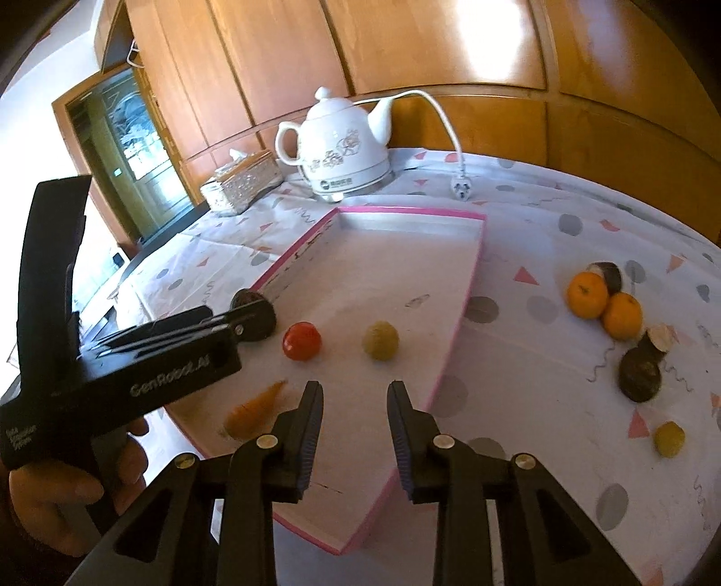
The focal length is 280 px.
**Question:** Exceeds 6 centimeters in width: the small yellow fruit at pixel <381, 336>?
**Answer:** no

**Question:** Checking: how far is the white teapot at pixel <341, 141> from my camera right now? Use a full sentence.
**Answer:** The distance between the lens and the white teapot at pixel <341, 141> is 35.9 centimeters.

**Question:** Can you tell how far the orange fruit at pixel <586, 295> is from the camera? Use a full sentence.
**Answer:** Looking through the camera, the orange fruit at pixel <586, 295> is about 15.9 centimeters away.

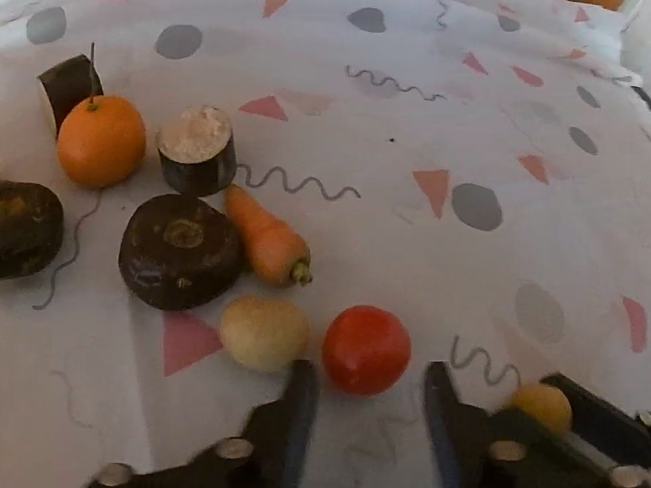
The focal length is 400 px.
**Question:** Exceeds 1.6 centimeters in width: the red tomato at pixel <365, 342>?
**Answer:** yes

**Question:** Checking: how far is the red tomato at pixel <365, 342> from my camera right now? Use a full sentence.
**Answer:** The distance between the lens and the red tomato at pixel <365, 342> is 12.2 centimeters.

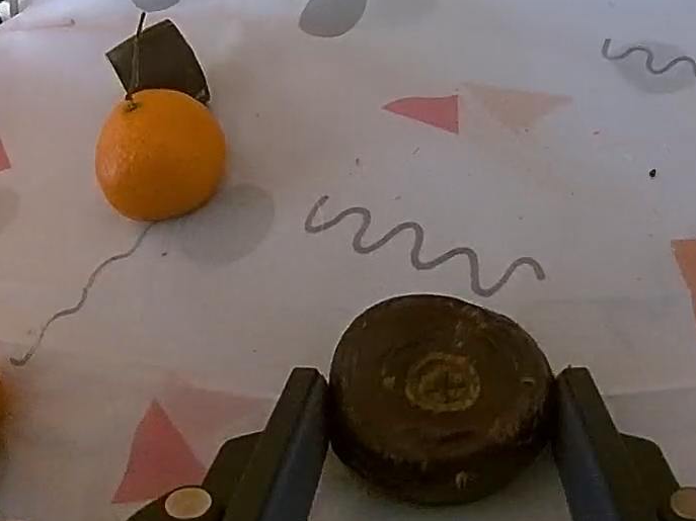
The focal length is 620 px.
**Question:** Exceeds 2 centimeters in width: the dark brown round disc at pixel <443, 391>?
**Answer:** yes

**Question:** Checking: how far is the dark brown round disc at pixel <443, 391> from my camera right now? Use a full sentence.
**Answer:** The distance between the lens and the dark brown round disc at pixel <443, 391> is 10.6 centimeters.

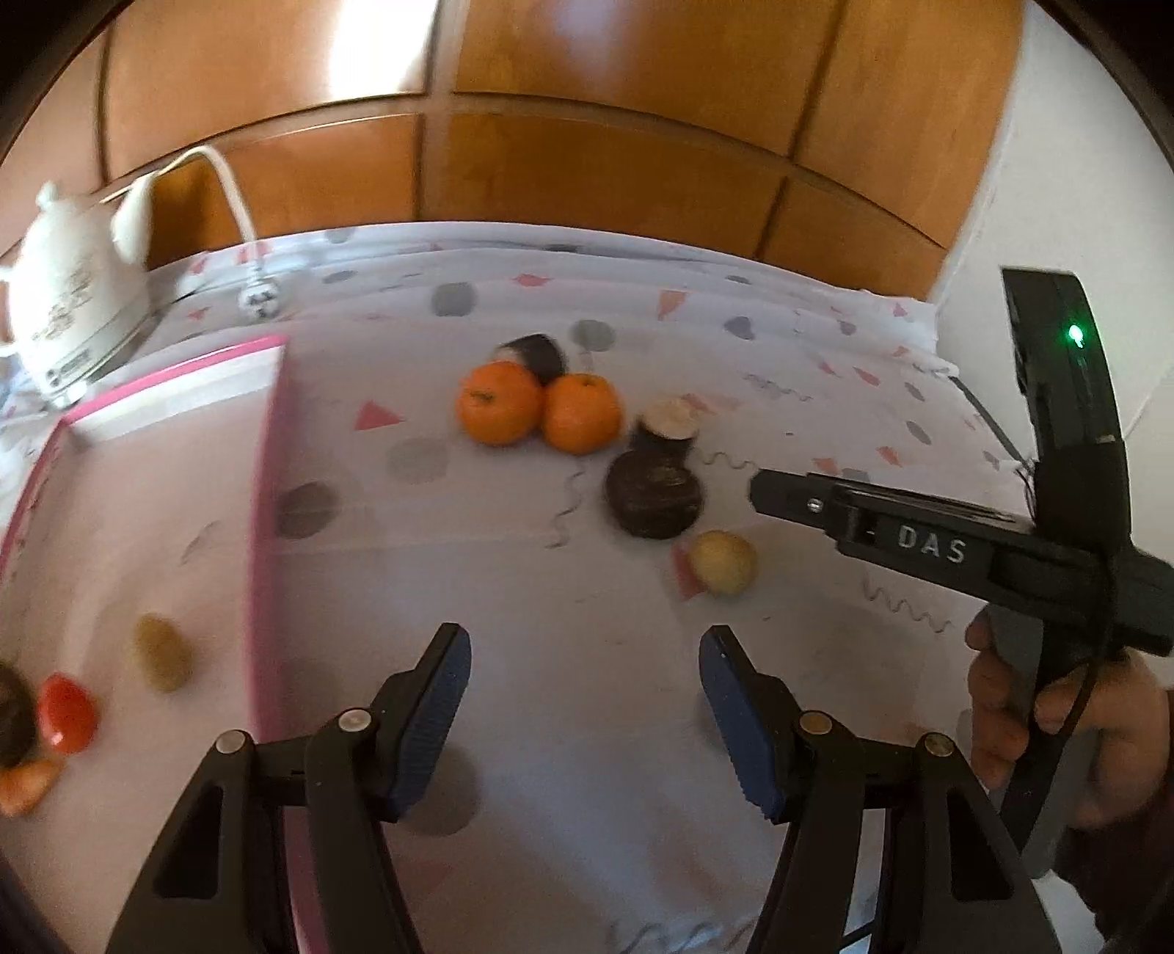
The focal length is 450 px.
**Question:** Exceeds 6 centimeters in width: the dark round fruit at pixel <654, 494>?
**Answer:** no

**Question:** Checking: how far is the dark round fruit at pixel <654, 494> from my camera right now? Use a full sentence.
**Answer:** The distance between the lens and the dark round fruit at pixel <654, 494> is 18.0 centimeters.

